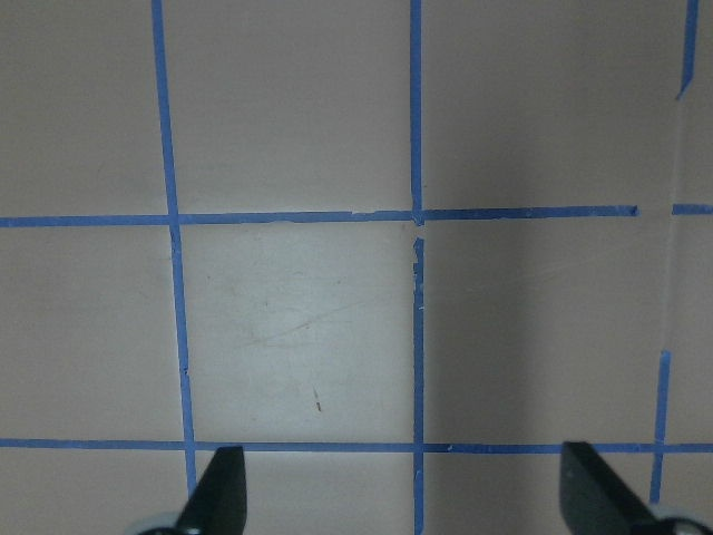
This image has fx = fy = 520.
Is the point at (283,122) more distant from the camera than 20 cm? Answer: yes
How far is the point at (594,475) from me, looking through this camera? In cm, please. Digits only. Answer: 12.4
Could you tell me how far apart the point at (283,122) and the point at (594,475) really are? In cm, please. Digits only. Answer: 43.0
